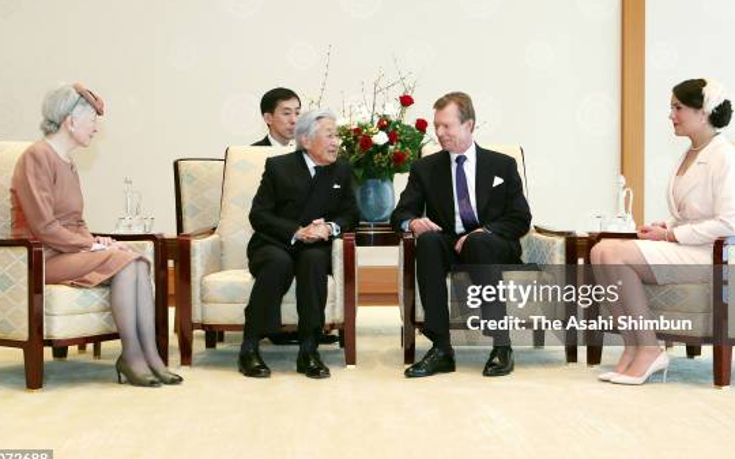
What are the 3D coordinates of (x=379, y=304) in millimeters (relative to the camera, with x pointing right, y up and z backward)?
(90, -581, -7780)

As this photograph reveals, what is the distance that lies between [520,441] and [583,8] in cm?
499

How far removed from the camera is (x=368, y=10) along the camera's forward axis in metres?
7.54

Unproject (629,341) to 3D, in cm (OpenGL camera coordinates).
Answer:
(119, -51, -453)

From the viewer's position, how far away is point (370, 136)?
5.43 meters

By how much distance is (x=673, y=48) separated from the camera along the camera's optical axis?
762 centimetres

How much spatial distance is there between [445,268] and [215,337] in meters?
1.56

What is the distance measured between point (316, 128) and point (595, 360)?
1819 mm

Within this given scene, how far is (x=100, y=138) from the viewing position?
7.61m

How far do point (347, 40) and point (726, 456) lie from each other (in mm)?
5065

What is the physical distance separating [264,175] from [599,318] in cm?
183

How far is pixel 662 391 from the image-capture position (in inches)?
168

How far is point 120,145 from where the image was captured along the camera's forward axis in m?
7.60

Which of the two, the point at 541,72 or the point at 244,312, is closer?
the point at 244,312

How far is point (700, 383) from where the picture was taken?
4.52 meters

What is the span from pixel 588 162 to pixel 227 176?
10.6 ft

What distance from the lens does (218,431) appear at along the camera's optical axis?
139 inches

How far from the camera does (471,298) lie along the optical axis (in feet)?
15.9

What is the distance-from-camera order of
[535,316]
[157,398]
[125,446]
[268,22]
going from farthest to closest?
[268,22]
[535,316]
[157,398]
[125,446]

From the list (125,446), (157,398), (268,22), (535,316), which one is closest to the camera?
(125,446)

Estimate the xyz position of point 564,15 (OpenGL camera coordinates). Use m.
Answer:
(1.50, 1.62, -7.58)

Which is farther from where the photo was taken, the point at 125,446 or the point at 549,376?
the point at 549,376

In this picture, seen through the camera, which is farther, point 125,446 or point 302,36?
point 302,36
